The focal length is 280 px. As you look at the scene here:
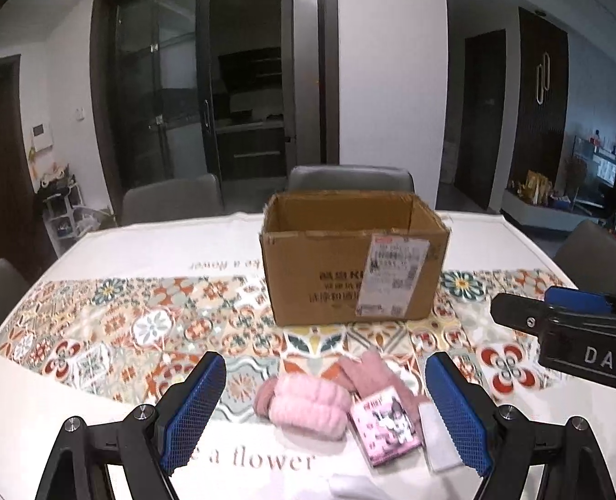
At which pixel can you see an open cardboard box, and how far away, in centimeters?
(352, 270), 34.2 centimeters

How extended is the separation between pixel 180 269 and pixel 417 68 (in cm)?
144.3

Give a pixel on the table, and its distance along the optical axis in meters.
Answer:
(146, 252), 0.634 meters

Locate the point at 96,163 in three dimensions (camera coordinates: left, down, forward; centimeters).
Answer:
(144.0, -63.0, 146.0)

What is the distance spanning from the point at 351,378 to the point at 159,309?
1.143 feet

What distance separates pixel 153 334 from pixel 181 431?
1.288 ft

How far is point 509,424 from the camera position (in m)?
0.06

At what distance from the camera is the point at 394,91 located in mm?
1257

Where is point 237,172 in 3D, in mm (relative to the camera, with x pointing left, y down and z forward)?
(898, -993, 3424)

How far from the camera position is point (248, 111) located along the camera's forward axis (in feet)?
10.92

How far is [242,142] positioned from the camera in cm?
326.5

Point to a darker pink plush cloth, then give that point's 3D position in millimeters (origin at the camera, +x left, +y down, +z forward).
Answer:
[375, 373], at (-78, 143, 299)

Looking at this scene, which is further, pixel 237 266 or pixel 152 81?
pixel 152 81

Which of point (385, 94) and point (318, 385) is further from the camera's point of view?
point (385, 94)

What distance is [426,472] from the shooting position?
0.20 meters

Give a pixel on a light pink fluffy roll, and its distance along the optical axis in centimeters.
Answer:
(306, 403), 22.9 centimeters

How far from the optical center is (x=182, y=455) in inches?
2.51

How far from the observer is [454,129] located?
3.06m

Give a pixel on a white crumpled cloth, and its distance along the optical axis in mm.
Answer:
(357, 499), 179 mm

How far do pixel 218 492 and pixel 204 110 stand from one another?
5.592ft

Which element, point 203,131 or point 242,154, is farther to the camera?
point 242,154

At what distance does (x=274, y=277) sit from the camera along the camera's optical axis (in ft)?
1.15
